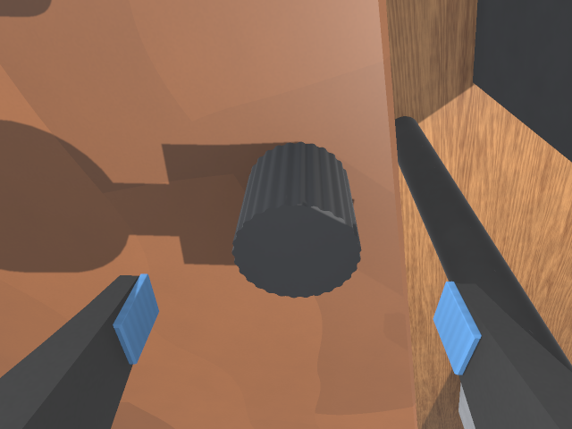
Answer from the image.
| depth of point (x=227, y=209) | 11.4 cm |
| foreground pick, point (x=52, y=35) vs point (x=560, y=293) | Point (x=52, y=35) |
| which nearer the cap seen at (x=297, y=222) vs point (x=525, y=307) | The cap seen at (x=297, y=222) |
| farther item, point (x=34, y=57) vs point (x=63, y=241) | Point (x=63, y=241) |
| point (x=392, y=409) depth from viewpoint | 19.6 cm |
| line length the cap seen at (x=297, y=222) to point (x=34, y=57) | 7.9 cm |
